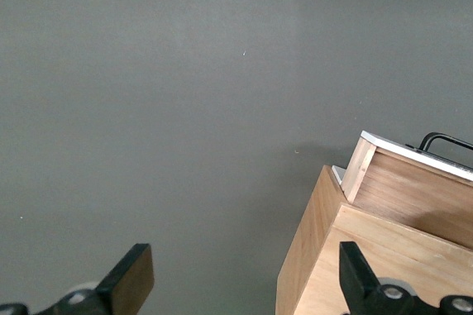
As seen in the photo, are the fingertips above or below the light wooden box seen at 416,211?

In the photo, the fingertips are below the light wooden box seen at 416,211.

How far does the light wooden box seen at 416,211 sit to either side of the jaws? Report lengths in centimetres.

For the light wooden box seen at 416,211: 22.4 cm to the right.

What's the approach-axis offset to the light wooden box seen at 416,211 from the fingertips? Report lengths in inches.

About 11.4 in.

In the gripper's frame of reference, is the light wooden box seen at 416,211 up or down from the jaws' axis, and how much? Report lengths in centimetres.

In the end effector's frame, the vertical correction needed to align with the light wooden box seen at 416,211 is 6.2 cm down.

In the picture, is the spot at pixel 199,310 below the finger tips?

Yes.

